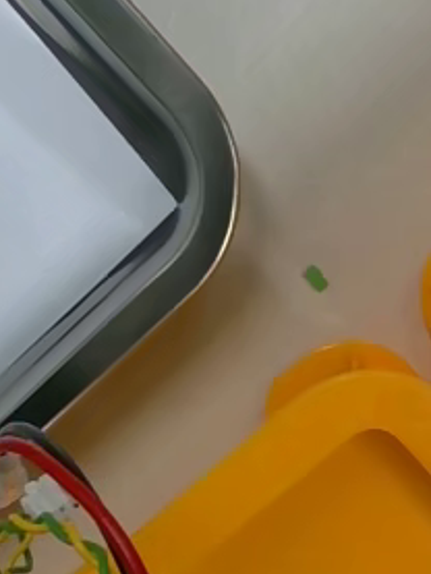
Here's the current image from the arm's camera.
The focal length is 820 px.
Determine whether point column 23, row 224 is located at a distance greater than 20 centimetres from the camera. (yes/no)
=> Yes
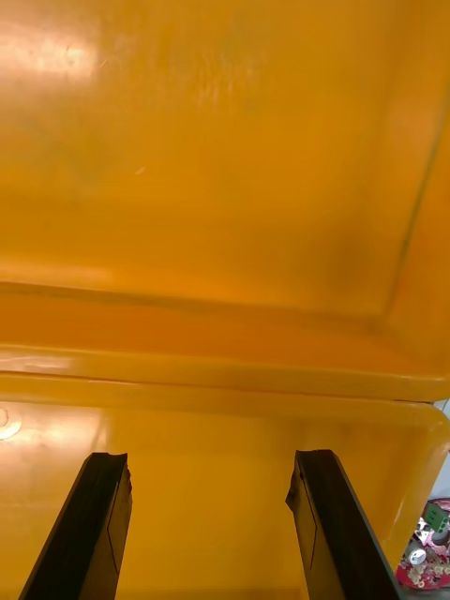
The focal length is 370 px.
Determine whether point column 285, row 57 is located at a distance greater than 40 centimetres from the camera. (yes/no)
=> No
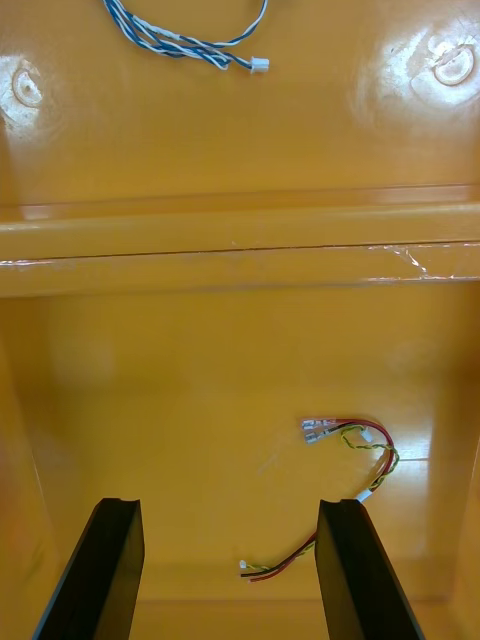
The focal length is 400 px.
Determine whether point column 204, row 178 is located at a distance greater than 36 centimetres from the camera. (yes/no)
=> No
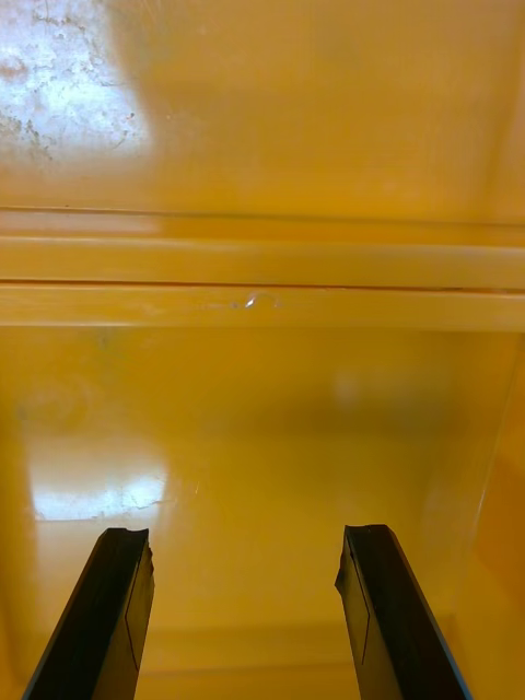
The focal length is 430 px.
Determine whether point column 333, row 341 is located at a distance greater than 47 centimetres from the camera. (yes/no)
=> No
